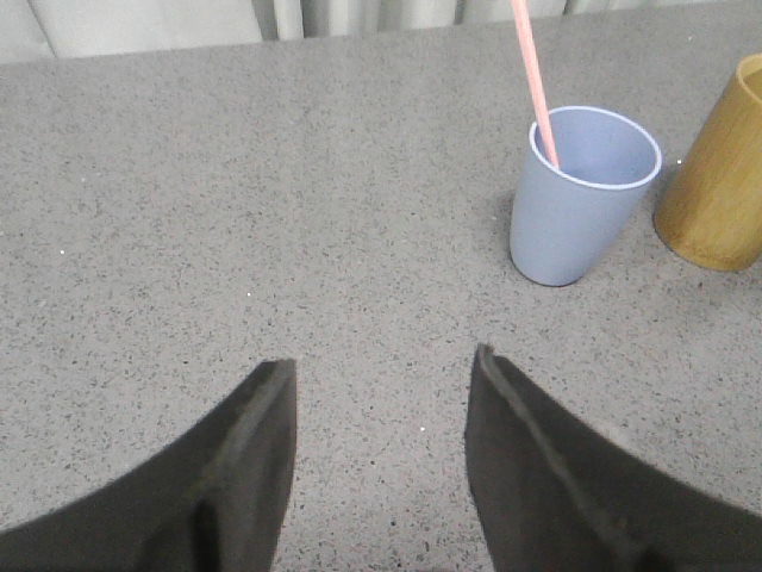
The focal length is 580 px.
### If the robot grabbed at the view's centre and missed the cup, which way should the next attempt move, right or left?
Right.

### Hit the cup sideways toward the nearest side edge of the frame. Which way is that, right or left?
Right.

